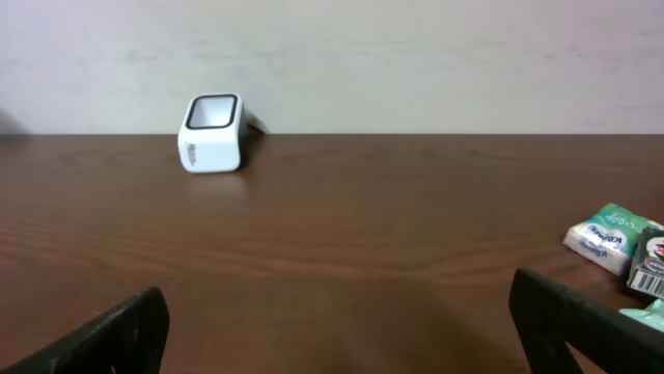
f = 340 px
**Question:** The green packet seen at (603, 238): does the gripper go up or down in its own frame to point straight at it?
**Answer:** Go down.

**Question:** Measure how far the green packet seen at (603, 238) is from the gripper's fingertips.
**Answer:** I estimate 0.339m.

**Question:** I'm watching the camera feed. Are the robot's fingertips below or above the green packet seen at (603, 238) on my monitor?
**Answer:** In the image, the robot's fingertips are below the green packet seen at (603, 238).

